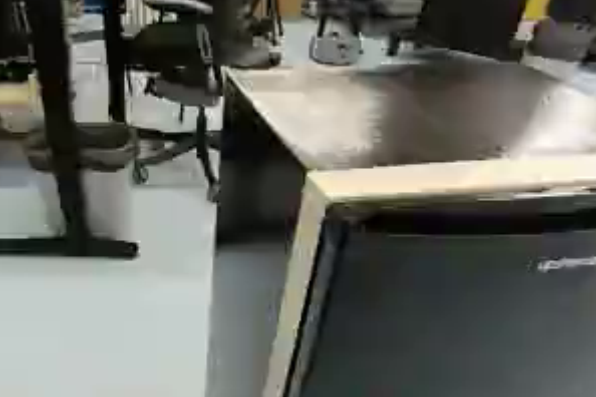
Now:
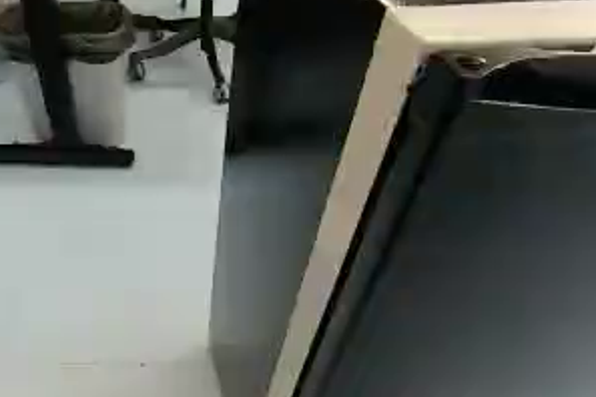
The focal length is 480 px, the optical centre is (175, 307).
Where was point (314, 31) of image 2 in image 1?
[269, 175]
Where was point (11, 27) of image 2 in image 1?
[35, 143]
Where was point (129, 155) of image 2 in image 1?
[133, 247]
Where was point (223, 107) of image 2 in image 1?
[214, 205]
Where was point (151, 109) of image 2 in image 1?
[153, 207]
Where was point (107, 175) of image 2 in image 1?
[114, 265]
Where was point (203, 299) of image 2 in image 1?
[199, 375]
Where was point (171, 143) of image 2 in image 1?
[170, 236]
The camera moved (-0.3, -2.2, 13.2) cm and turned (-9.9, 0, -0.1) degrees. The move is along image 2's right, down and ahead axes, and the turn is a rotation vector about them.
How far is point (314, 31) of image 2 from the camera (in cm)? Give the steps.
Same point in image 1: (269, 175)
Lens distortion: small
Corrected for the turn = (269, 175) rotated by (9.9, 0, 0.1) degrees = (276, 81)
Shift in y = 81 - 31 = 50 px
Pixels from centre = 81 - 307 = -226 px
Depth = (focal length · move down - pixels from centre · move ahead) / shift = (480 · (-2.2) - (-226) · 13.2) / 50 = (-1056 - (-2983.2)) / 50 = 1927.2 / 50 = 38.5 cm
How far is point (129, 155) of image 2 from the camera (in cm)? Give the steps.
Same point in image 1: (133, 247)
Lens distortion: small
Corrected for the turn = (133, 247) rotated by (9.9, 0, 0.1) degrees = (132, 160)
Shift in y = 160 - 155 = 5 px, too small to triangulate
Depth by eye ≈ 150.4 cm
